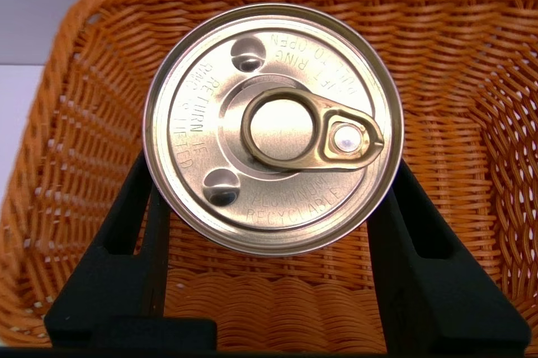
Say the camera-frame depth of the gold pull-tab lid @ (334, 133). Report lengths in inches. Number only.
3.6

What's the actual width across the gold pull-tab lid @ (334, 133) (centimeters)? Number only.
1.9

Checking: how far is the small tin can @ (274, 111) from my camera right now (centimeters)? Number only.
9.4

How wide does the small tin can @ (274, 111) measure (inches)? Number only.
2.7

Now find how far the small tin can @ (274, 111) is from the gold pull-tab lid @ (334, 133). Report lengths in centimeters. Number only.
1.6

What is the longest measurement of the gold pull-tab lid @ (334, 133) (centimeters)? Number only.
3.5

